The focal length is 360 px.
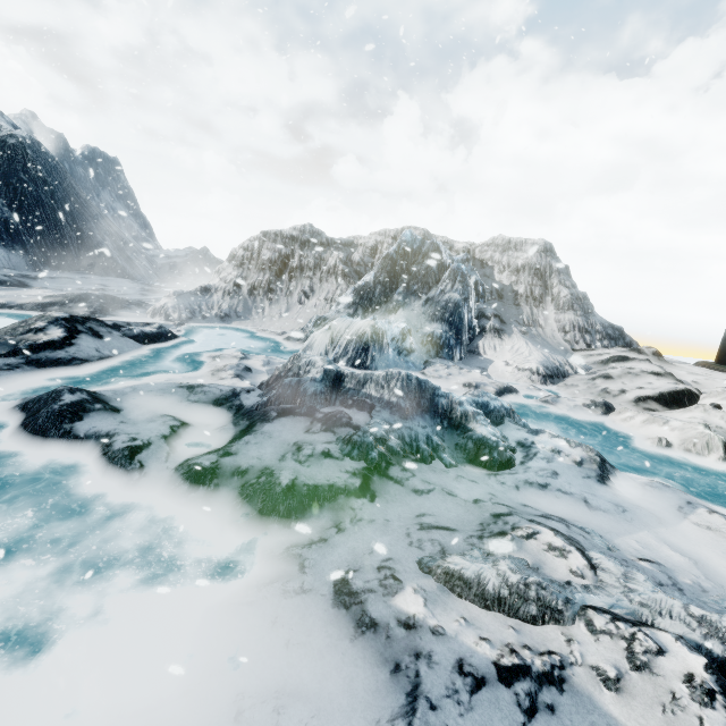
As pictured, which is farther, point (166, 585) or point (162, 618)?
point (166, 585)

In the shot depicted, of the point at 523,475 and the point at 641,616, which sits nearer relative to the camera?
the point at 641,616

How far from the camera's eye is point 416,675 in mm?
2580

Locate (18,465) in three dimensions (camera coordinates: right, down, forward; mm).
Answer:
(-4664, 1391, 4918)

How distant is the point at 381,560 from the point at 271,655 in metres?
1.21

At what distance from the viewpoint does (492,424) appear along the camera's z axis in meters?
7.22

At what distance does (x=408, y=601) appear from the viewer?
3.09m

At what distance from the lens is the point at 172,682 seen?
265cm

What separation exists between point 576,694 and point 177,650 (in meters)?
2.96

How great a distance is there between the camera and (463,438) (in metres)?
6.23

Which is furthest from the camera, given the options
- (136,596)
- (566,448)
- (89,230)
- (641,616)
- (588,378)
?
(89,230)

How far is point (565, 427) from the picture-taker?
8.91 m

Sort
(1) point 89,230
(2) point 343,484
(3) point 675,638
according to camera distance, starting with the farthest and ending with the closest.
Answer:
(1) point 89,230, (2) point 343,484, (3) point 675,638

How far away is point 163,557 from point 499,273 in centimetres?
1825

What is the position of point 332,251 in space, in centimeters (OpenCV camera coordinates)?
(-166, -617, 2005)

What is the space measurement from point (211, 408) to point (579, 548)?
616 centimetres

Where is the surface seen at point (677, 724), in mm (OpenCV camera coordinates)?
(2000, 2296, 2307)

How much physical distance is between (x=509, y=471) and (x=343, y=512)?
9.80ft

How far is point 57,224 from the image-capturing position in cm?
2869

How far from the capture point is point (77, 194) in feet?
106

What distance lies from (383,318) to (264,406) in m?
8.37

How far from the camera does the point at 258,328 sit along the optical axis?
16.0 meters

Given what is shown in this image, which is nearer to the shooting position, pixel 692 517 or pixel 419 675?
pixel 419 675
